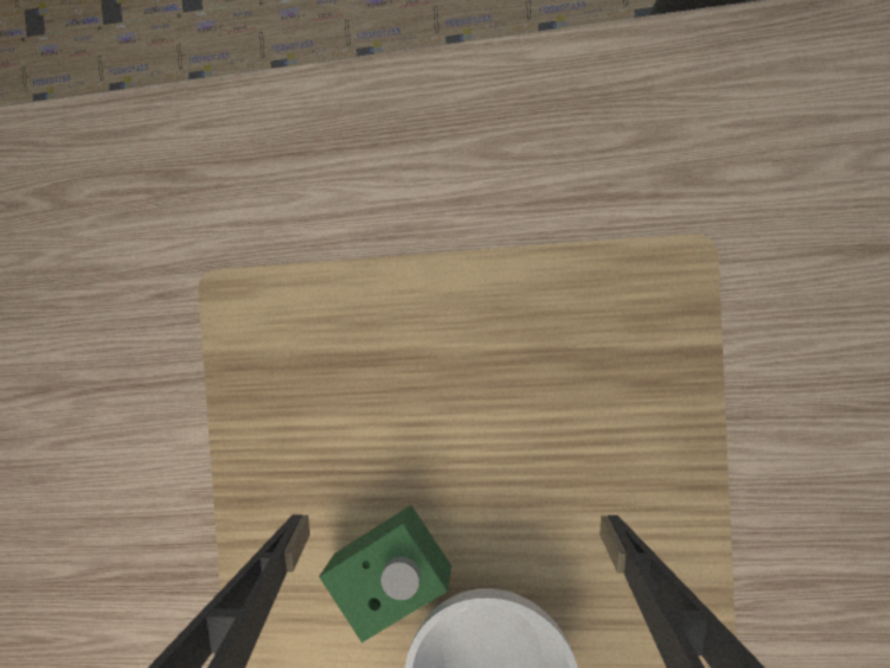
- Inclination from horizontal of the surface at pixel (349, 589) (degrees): 0°
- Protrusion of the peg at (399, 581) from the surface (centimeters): 0.7 centimeters
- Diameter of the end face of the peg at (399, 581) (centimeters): 2.2 centimeters
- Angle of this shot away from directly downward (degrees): 6°
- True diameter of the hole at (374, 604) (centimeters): 0.8 centimeters
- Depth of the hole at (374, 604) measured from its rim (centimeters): 0.8 centimeters
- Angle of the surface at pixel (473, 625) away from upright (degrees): 90°
